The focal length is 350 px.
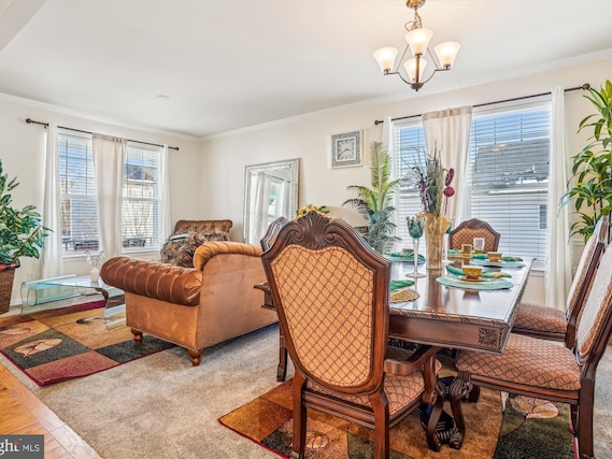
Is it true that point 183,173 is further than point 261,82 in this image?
Yes

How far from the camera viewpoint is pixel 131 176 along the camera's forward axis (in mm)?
5565

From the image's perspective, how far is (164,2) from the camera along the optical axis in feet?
8.09

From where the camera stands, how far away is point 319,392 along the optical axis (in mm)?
1349

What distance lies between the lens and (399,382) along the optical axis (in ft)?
4.34

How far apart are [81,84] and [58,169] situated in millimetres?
1352

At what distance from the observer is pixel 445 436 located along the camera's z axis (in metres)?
1.59

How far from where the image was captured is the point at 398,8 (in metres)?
2.48

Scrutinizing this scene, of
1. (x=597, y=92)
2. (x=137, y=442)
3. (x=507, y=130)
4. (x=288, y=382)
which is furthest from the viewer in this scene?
(x=507, y=130)

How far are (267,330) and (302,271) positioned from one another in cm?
233

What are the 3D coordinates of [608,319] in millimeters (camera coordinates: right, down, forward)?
(1002, 299, 1144)

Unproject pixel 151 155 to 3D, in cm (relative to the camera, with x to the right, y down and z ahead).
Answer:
(-253, -122, 583)

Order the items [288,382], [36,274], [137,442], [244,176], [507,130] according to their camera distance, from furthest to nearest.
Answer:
[244,176]
[36,274]
[507,130]
[288,382]
[137,442]

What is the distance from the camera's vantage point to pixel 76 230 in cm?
494

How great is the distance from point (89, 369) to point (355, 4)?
124 inches

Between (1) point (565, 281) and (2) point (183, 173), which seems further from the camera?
(2) point (183, 173)

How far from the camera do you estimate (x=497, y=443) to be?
1.61 meters

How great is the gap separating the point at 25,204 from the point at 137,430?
397cm

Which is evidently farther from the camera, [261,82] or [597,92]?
[261,82]

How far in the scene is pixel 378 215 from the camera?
13.6 feet

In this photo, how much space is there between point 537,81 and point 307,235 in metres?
3.59

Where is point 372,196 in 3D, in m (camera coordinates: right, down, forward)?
(0.81, -0.40, 4.22)

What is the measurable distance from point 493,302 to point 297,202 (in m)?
4.01
